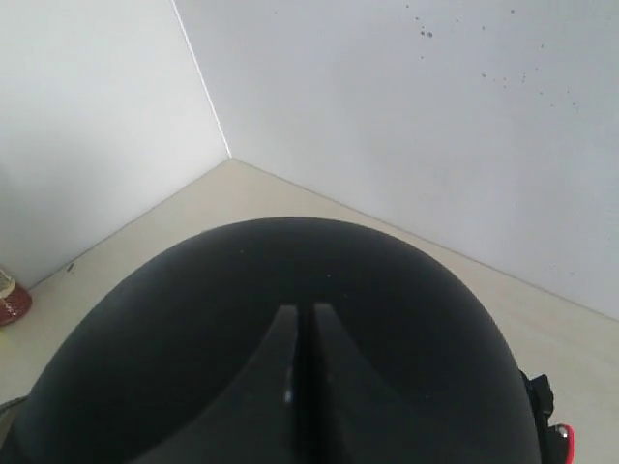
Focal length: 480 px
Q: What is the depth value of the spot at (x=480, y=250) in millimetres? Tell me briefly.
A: Close to 646 mm.
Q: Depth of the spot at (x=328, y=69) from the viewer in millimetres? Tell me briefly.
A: Maybe 631 mm.
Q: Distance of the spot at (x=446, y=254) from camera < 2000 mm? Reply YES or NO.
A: YES.
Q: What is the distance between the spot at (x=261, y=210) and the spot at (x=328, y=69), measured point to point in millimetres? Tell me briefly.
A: They're about 312 mm apart.
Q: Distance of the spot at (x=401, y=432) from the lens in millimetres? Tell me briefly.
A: Maybe 66 mm.
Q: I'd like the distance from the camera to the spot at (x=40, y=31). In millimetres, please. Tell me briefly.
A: I'd say 668 mm.
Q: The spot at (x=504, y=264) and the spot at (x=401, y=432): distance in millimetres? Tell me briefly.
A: Looks like 617 mm.
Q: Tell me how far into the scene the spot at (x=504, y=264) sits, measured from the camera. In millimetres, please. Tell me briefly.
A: It's 631 mm away.
